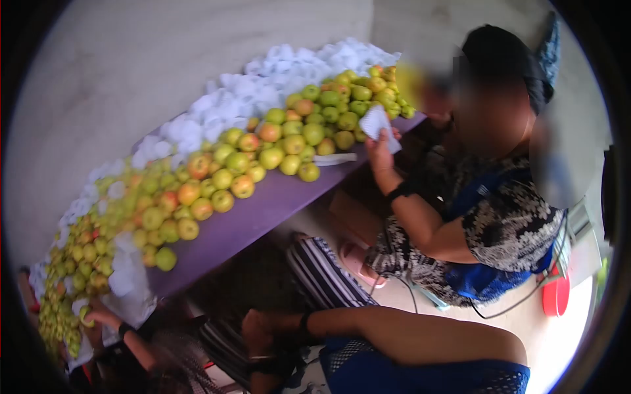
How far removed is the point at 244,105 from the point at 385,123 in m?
0.516

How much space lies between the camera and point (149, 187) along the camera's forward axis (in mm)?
562

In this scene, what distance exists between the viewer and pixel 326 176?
24.06 inches

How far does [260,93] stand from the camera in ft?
2.177

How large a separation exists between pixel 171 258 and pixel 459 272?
757mm

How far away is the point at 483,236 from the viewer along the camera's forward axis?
0.261 metres

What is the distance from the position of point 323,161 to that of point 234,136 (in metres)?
0.294

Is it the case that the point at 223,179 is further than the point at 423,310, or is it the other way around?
the point at 423,310

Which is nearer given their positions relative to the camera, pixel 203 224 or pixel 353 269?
pixel 203 224

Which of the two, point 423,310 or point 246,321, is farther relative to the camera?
point 423,310

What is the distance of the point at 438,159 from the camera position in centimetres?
63.3

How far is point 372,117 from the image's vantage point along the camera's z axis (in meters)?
0.406

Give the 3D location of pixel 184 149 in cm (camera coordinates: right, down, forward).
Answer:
(-45.7, -16.9, 62.4)

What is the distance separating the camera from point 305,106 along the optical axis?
605 mm

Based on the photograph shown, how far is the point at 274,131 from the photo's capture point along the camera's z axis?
0.590 meters

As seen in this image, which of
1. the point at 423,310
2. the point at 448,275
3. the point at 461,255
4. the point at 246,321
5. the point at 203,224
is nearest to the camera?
the point at 461,255

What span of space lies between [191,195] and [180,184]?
85mm

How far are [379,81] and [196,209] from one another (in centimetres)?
78.2

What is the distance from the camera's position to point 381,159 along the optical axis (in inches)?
17.50

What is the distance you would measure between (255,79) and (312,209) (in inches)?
24.50

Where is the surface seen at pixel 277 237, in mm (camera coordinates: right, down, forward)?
(-145, 196, 908)

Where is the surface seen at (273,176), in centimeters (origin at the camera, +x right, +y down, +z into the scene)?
(-10.9, -5.7, 59.9)

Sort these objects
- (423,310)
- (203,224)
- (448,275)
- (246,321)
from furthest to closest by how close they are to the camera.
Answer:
(423,310)
(203,224)
(448,275)
(246,321)
